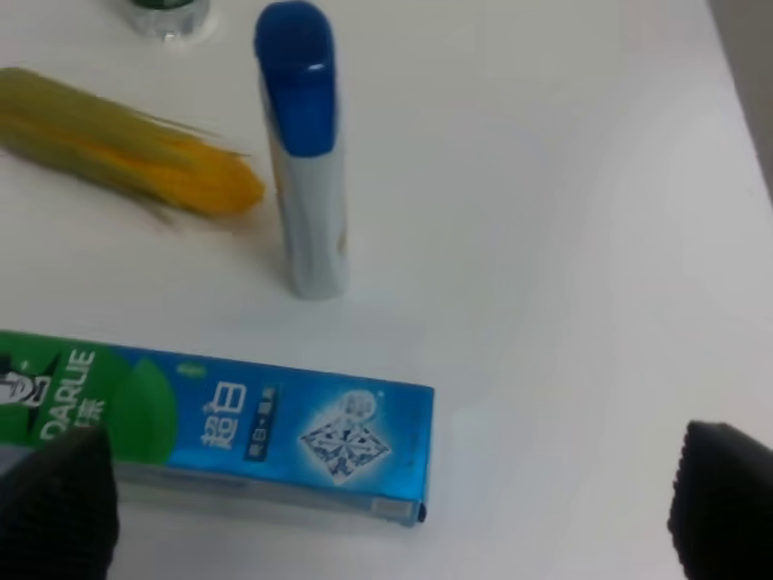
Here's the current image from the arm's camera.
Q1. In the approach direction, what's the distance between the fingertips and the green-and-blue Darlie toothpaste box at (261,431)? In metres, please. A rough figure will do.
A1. approximately 0.20 m

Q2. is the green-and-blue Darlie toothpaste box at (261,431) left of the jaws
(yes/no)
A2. yes

